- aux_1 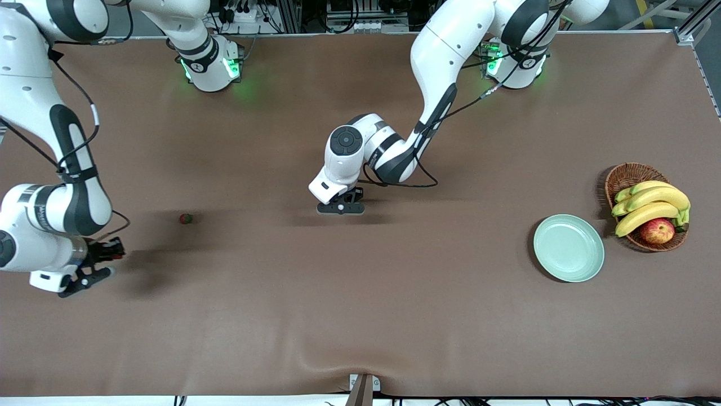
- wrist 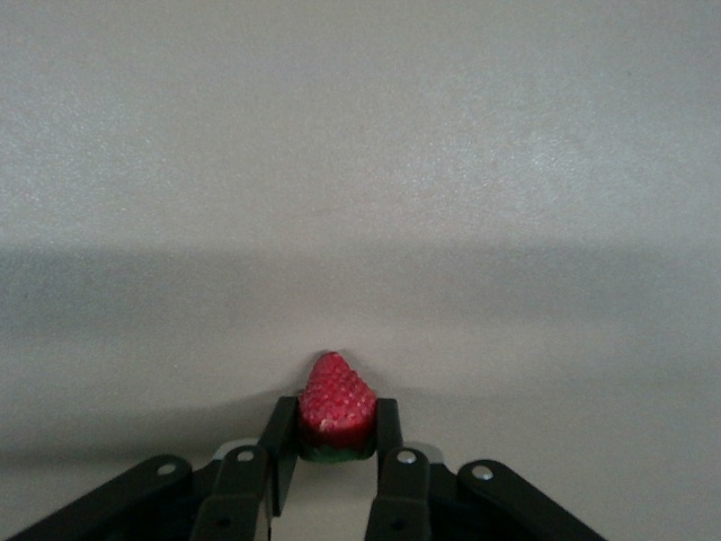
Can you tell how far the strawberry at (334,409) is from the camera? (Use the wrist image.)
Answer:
Roughly 14.3 cm
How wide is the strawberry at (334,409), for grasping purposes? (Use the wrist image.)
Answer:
Roughly 2.7 cm
